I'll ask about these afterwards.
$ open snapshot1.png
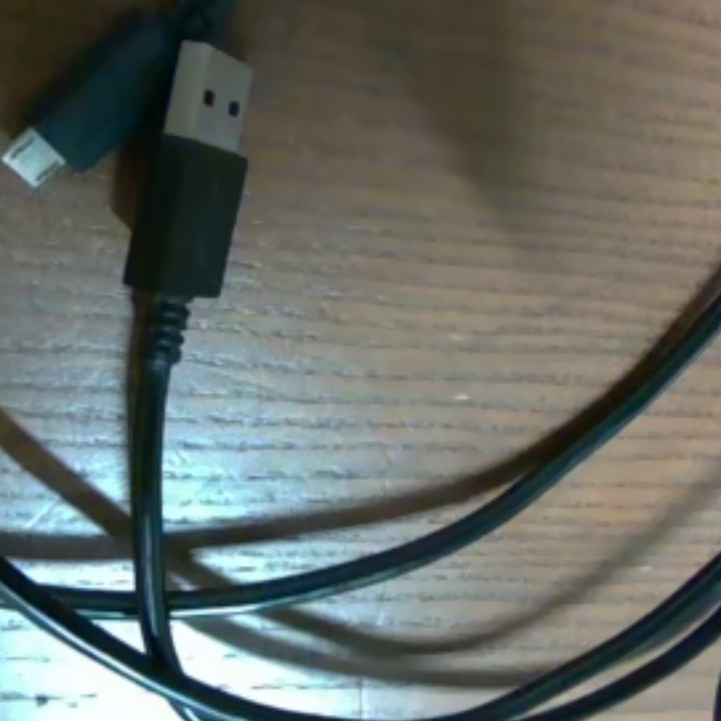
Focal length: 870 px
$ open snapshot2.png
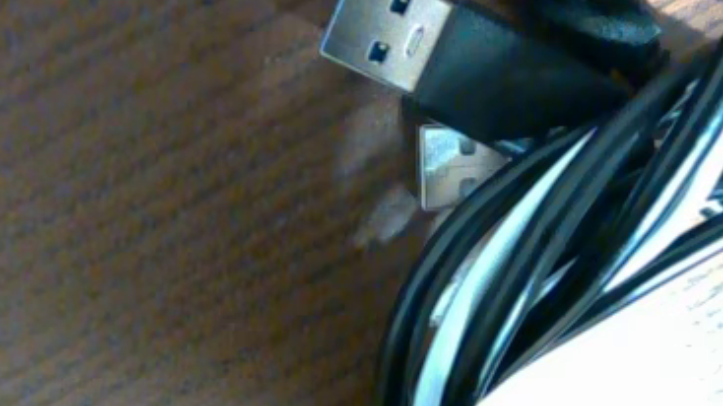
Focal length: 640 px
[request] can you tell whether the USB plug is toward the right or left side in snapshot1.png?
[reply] Left.
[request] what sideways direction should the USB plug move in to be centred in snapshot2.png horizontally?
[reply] Left.
